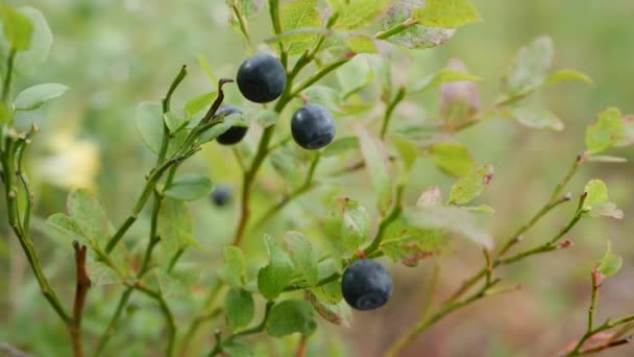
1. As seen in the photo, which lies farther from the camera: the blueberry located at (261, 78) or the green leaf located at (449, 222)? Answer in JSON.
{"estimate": "blueberry"}
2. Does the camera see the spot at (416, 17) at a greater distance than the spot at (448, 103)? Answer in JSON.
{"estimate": false}
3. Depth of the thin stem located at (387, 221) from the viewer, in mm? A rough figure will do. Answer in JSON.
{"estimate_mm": 165}
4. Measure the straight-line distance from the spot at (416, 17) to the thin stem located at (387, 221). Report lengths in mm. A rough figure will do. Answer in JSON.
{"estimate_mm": 39}
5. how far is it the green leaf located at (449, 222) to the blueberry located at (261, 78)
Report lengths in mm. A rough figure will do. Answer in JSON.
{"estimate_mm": 46}
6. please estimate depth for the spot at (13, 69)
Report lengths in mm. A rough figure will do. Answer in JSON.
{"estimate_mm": 178}
